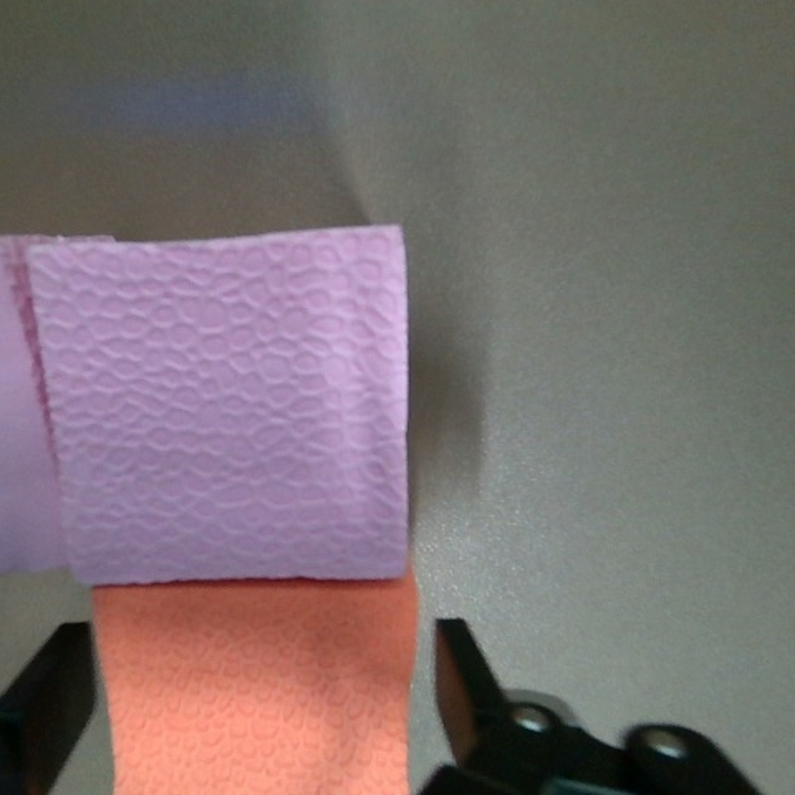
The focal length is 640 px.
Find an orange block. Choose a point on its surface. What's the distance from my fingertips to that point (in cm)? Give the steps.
Where the fingertips would meet: at (265, 633), depth ≈ 16.4 cm
Orange block: at (254, 686), depth ≈ 12.3 cm
Ahead = object depth - fingertip depth = 12.3 - 16.4 = -4.1 cm
Right of the fingertips ≈ 0.1 cm
Down from the fingertips ≈ -0.5 cm
Total distance = √(ahead² + right² + down²) = √((-4.1)² + 0.1² + (-0.5)²) = 4.1 cm
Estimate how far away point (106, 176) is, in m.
0.16
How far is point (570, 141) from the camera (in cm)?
15.1
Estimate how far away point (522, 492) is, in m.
0.17
